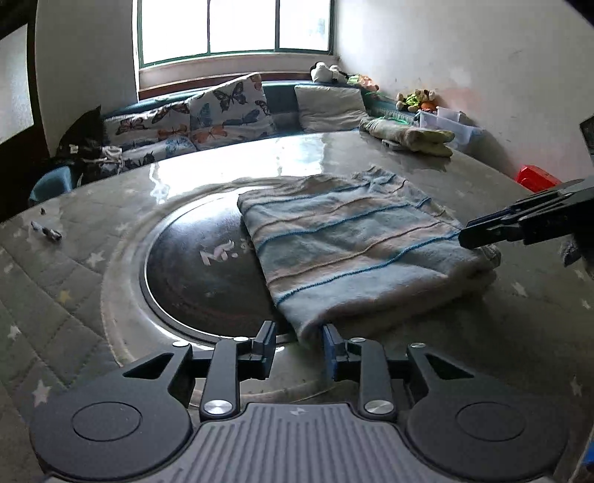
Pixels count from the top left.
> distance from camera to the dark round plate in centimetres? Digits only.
24.1
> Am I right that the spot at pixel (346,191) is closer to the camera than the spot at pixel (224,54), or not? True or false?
True.
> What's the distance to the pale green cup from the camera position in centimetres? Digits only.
Pale green cup not found.
